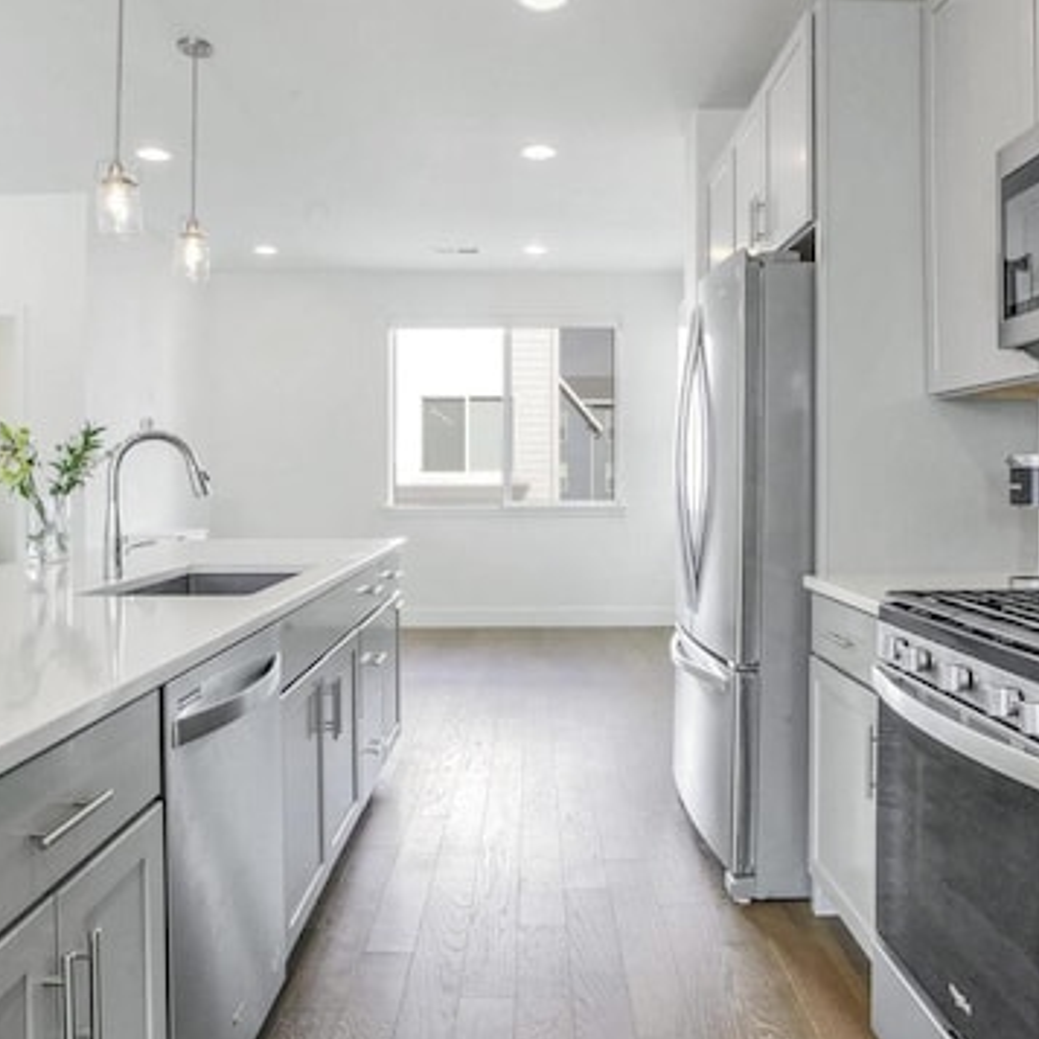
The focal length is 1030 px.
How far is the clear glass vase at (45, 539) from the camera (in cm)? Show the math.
Opposite edges: (48, 498), (47, 571)
Physical span ≈ 18.1 cm
Span in pixels = √((48 - 47)² + (571 - 498)²) = 73 px
Distance from the camera = focal length × physical span / span in pixels = 1030 × 18.1 / 73 = 255.4 cm
